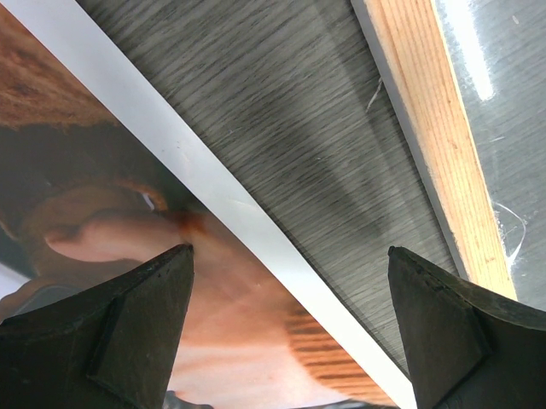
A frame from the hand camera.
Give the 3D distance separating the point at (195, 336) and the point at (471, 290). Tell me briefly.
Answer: Looks like 13.4 cm.
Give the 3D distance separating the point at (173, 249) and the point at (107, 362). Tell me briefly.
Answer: Looks like 5.8 cm.
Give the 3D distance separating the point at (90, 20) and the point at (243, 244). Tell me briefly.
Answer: Looks like 9.1 cm.
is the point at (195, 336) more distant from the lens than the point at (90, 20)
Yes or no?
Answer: Yes
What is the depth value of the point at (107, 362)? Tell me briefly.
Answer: Depth: 8.3 cm.
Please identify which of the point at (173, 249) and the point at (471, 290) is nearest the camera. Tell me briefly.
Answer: The point at (471, 290).
